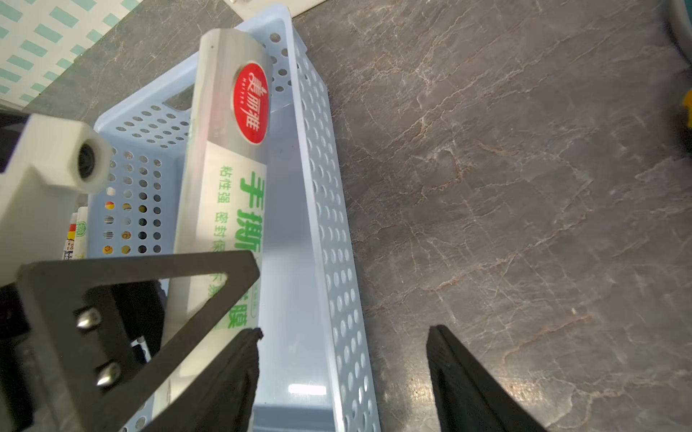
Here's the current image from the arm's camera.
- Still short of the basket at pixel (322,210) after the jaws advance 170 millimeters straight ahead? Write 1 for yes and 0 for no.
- 0
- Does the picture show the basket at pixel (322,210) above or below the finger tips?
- Above
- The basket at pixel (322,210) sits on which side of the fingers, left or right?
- Left
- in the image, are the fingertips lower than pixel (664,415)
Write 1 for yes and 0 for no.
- 0
